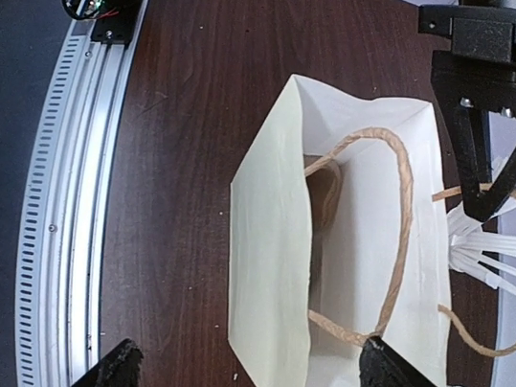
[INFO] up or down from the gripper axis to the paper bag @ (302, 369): Down.
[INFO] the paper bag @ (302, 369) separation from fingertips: 81 mm.
